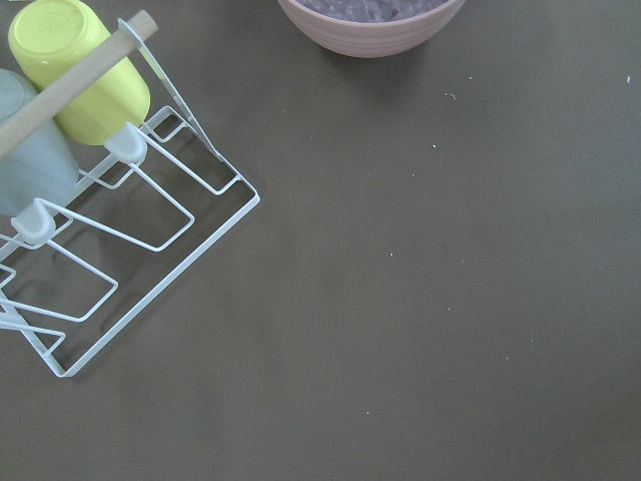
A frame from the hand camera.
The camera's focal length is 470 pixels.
What's the depth of point <248, 107> in this frame? I need it in mm.
452 millimetres.
What's the depth of point <318, 424> in this frame? I need it in mm.
376 millimetres.
What's the depth of point <217, 284> in this frame? I need it in mm.
410 millimetres.
What's the depth of point <115, 394> in this frame? I need it in mm.
391 millimetres.
What's the depth of point <291, 104> in this frame? I need it in mm.
450 millimetres.
What's the depth of point <103, 301> in this frame? I need it in mm.
409 millimetres.
Camera-to-point <382, 39> range? I need it in mm.
374 millimetres.
Can you measure point <291, 104> to point <248, 107>? I need it in mm.
42 millimetres.
